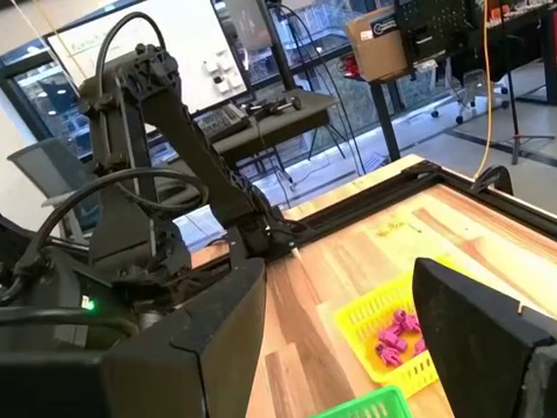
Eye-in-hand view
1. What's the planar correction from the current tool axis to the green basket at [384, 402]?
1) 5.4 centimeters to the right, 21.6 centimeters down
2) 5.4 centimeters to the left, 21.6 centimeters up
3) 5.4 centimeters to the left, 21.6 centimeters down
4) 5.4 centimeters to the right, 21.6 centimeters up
1
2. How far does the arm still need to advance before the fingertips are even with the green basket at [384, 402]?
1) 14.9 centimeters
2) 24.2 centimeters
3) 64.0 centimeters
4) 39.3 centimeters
1
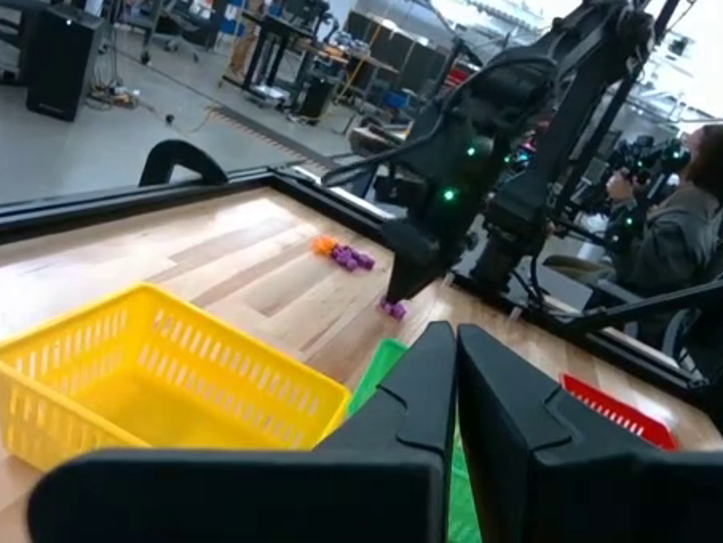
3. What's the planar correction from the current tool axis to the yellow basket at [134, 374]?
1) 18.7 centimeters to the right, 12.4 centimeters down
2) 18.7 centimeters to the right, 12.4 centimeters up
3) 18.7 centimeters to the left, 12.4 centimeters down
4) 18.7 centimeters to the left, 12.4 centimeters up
3
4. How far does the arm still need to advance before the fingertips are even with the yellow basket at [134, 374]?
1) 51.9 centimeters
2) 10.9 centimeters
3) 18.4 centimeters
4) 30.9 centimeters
3
